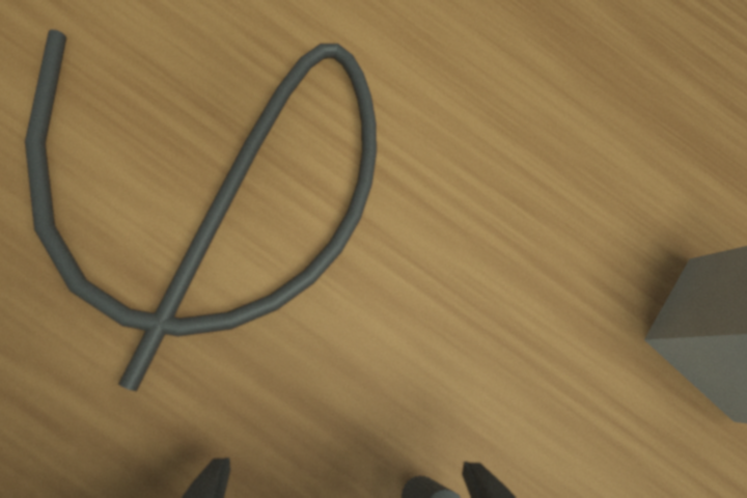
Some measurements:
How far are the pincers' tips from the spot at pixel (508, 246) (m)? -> 0.120 meters
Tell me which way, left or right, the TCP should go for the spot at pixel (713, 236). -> Right
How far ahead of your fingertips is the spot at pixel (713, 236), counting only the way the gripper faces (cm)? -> 10.5 centimeters
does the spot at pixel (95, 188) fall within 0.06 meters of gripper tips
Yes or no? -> No
